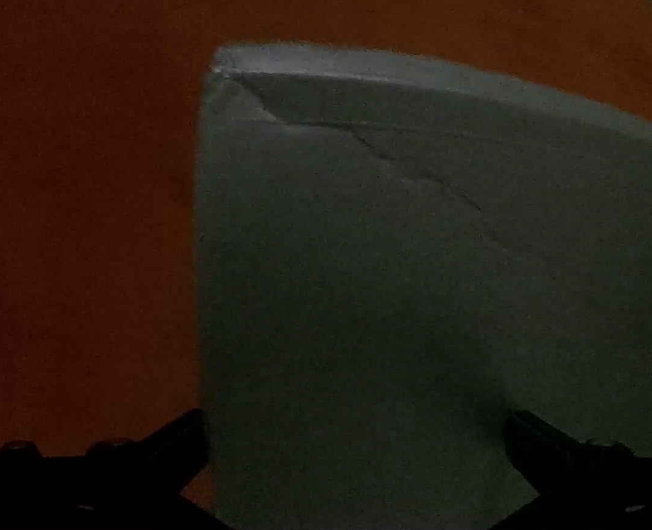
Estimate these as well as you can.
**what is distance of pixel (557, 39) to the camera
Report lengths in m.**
about 0.369m

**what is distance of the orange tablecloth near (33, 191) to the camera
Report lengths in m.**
about 0.230m

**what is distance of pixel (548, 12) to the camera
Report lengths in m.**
about 0.384m

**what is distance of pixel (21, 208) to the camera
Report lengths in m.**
about 0.226m

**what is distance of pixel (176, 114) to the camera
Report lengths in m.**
about 0.263m

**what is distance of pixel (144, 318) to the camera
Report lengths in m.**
about 0.221m

